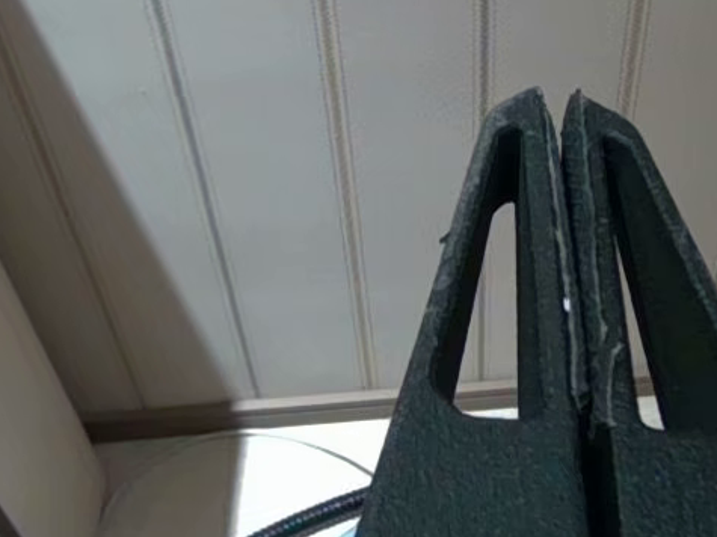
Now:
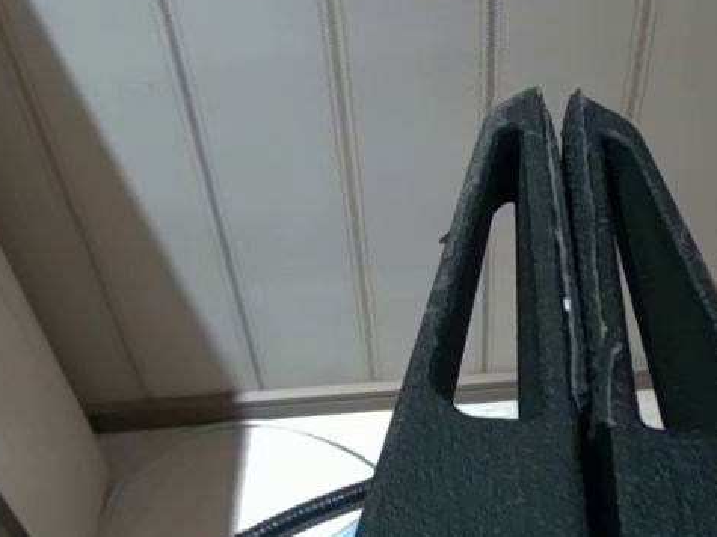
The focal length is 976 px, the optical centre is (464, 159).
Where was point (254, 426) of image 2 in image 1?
[251, 434]
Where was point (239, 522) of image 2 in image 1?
[236, 531]
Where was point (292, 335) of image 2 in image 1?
[288, 343]
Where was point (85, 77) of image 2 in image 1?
[82, 86]
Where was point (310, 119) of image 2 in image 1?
[305, 127]
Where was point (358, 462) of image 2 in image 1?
[355, 470]
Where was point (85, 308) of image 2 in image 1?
[82, 317]
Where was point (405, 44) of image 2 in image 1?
[399, 52]
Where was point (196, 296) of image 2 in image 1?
[193, 304]
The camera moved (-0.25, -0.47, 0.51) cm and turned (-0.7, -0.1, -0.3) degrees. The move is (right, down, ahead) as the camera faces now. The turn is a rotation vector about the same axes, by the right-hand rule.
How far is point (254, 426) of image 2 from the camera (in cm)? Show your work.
In image 1: (251, 434)
Lens distortion: small
Without the rotation = (251, 434) rotated by (0.7, 0.1, 0.3) degrees = (252, 420)
Disparity in y = 420 - 426 = -6 px, too small to triangulate
Depth: about 104.5 cm
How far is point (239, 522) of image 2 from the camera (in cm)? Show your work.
In image 1: (236, 531)
Lens distortion: small
Without the rotation = (236, 531) rotated by (0.7, 0.1, 0.3) degrees = (237, 516)
Disparity in y = 516 - 522 = -6 px, too small to triangulate
Depth: about 98.0 cm
